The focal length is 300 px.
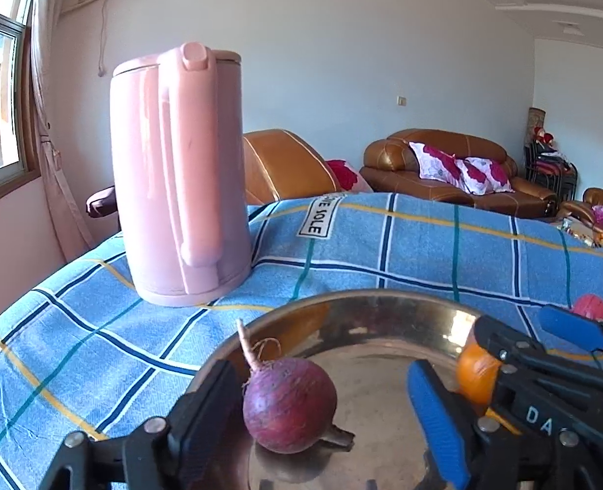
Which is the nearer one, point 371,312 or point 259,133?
point 371,312

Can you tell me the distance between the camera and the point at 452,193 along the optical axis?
1909 millimetres

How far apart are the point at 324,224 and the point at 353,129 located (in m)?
2.381

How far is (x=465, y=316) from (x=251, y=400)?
6.22 inches

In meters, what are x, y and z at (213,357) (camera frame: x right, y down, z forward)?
(-0.051, 0.062, 0.158)

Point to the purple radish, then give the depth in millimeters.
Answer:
(290, 403), 120 millimeters

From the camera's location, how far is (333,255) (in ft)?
0.999

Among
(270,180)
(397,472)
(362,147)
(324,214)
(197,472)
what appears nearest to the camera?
(197,472)

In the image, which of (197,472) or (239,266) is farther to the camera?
(239,266)

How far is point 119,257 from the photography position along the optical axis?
0.311 m

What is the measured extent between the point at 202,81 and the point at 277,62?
2313 mm

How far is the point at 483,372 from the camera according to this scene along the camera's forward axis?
0.136 meters

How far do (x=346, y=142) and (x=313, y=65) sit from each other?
737 millimetres

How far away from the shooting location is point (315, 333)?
0.668 feet

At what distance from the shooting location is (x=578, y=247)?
255 mm

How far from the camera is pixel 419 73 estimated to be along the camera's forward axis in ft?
7.980

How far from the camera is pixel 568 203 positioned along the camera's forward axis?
2.288 m

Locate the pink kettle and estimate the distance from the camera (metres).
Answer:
(177, 173), 0.170 metres

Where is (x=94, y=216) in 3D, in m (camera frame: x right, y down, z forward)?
(-1.216, -0.212, 1.462)
